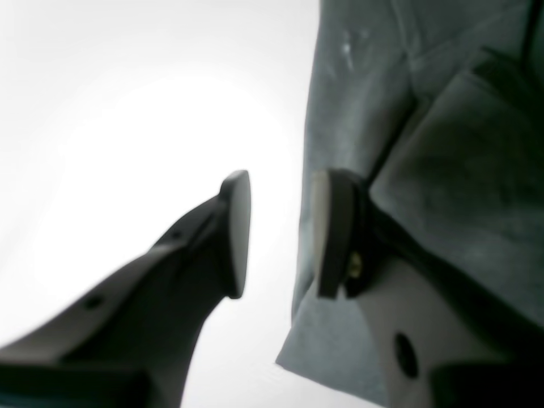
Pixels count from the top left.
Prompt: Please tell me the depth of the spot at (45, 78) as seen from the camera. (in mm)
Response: approximately 214 mm

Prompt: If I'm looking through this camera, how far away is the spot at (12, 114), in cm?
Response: approximately 22.7 cm

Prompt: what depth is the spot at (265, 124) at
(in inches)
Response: approximately 7.5 in

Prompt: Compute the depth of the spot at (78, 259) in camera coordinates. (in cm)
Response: approximately 25.1 cm

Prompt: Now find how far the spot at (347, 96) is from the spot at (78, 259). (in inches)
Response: approximately 9.3 in

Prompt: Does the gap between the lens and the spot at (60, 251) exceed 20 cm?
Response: yes

